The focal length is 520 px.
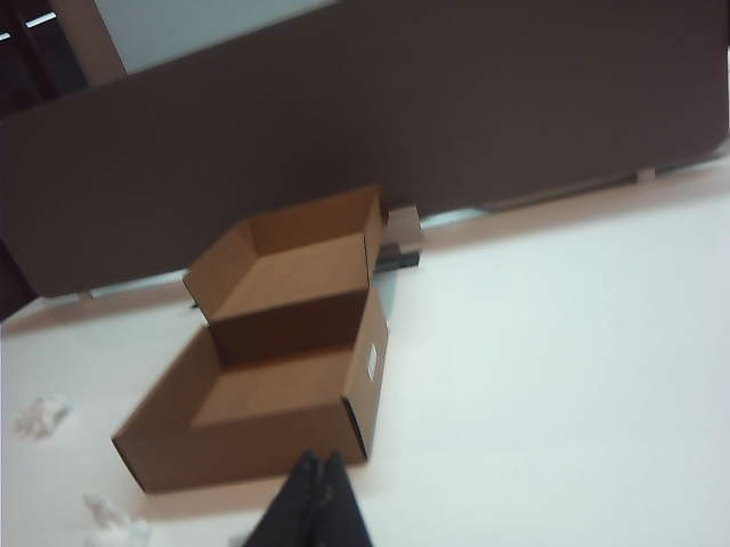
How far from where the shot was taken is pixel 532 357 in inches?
18.17

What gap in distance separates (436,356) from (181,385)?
0.26m

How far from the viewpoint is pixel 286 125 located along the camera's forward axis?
0.76 meters

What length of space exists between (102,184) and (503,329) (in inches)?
28.00

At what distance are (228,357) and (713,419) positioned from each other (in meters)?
0.47

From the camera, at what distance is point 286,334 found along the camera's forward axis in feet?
1.90

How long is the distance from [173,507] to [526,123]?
2.004 ft

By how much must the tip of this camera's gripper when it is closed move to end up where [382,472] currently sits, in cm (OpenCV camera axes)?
(1.7, 11.4, 29.7)

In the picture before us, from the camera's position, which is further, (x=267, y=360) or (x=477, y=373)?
(x=267, y=360)

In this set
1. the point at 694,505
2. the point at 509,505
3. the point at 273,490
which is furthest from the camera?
the point at 273,490

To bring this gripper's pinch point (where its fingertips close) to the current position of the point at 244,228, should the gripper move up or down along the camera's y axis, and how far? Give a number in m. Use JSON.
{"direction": "up", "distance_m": 0.098}

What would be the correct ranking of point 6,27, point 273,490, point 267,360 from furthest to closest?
point 6,27 → point 267,360 → point 273,490

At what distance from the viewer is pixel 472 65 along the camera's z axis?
67.7cm

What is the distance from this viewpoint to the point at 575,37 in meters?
0.64

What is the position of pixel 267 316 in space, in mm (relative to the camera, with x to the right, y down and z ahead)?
(-115, 49, 574)

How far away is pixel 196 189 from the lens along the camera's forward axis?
842 mm

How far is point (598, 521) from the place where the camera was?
0.31 m

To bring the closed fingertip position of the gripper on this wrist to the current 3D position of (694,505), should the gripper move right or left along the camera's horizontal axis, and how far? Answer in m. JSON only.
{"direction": "right", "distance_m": 0.195}

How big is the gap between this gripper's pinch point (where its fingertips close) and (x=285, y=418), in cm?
31.2

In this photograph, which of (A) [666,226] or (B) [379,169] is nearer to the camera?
(A) [666,226]

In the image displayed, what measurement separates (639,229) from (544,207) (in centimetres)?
16.5

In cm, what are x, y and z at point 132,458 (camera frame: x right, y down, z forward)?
(-19.7, 15.4, 42.9)

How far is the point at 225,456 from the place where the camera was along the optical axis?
418mm

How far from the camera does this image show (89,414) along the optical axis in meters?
0.61

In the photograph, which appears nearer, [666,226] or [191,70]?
[666,226]

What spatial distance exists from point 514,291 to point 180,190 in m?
0.57

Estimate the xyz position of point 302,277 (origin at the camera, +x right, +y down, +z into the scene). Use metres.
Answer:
(-0.083, 0.007, 0.626)
